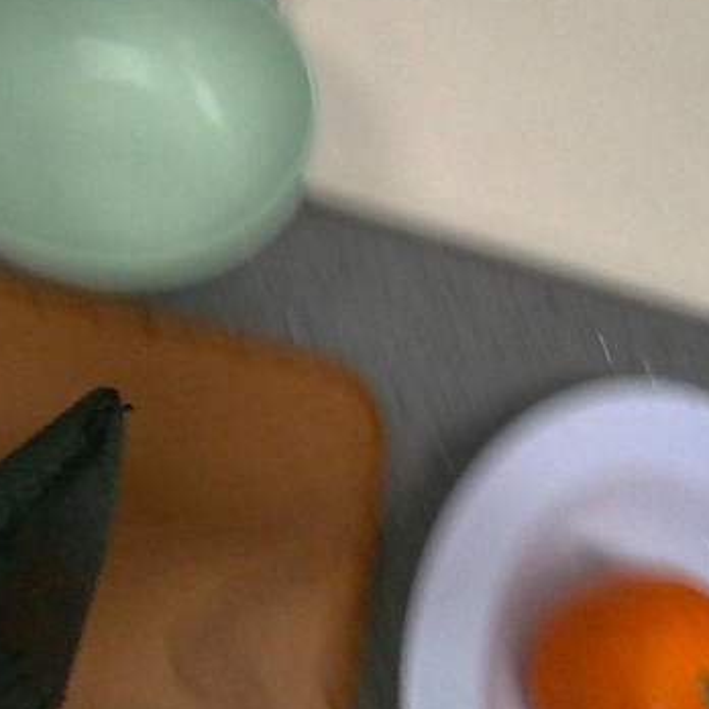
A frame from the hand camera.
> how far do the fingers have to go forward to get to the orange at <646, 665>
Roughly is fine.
Approximately 8 cm.
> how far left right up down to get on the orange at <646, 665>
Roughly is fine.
8 cm right; 16 cm down.
